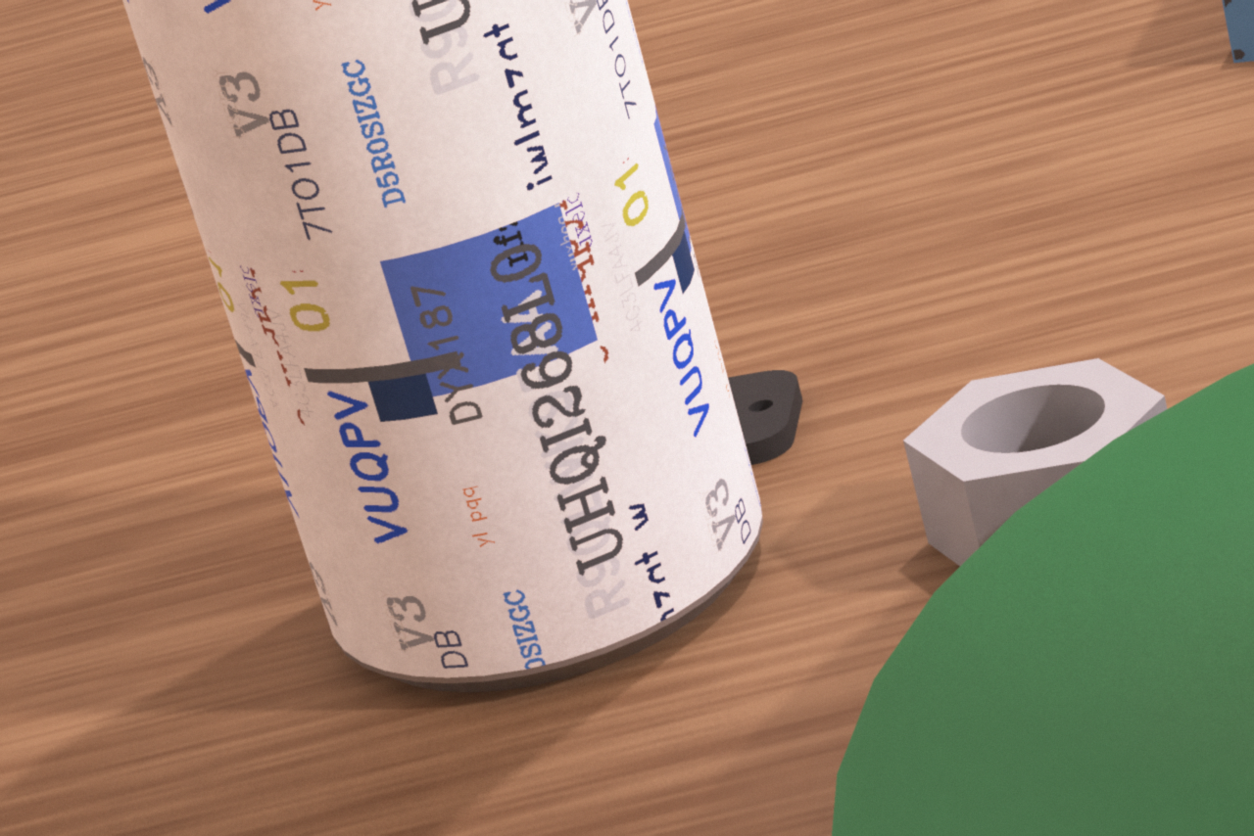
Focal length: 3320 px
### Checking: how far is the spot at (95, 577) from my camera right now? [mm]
539 millimetres

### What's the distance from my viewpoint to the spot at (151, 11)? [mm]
435 millimetres

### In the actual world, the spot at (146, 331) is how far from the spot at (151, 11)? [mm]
206 millimetres

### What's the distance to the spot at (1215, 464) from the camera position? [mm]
438 millimetres

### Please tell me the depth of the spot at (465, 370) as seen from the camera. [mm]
443 millimetres

